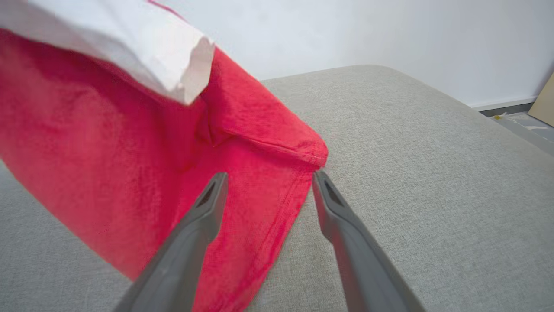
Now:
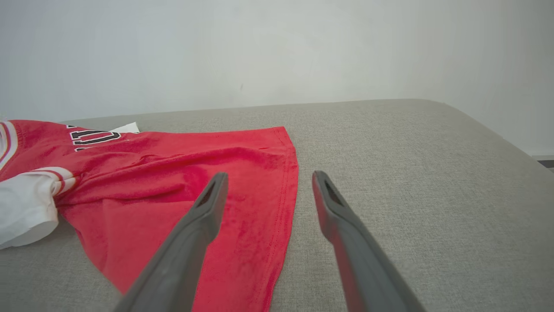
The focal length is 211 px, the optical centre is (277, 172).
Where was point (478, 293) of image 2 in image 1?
[403, 213]
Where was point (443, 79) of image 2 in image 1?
[383, 44]
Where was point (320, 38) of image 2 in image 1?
[259, 13]
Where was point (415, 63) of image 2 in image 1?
[355, 31]
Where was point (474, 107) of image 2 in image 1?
[414, 68]
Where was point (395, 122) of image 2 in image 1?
[334, 85]
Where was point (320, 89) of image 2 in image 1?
[268, 67]
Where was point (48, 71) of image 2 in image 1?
out of view
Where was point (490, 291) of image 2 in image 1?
[413, 210]
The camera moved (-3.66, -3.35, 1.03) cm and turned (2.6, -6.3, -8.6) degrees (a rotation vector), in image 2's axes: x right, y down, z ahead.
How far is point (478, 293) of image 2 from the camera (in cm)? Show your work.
Match in image 1: (403, 213)
Lens distortion: too large to triangulate
Depth by eye ≈ 15.4 cm
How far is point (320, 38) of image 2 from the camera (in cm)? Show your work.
Match in image 1: (259, 13)
Lens distortion: small
Without the rotation = (259, 13) rotated by (-2.6, 6.3, 8.6) degrees = (305, 28)
Shift in x = 305 - 320 = -15 px
Pixels from centre = 305 - 277 = 28 px
Depth = (focal length × move right - pixels from centre × move ahead) / shift = (211 × (-3.66) - 28 × 1.03) / (-15) = (-772.26 - 28.84) / (-15) = -801.1 / (-15) = 53.4 cm
